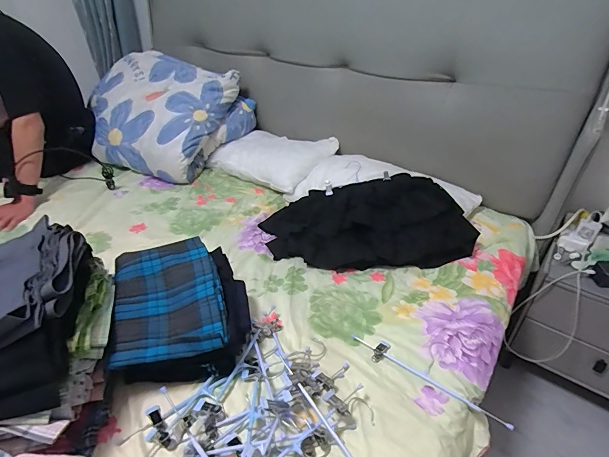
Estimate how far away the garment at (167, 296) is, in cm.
69.6
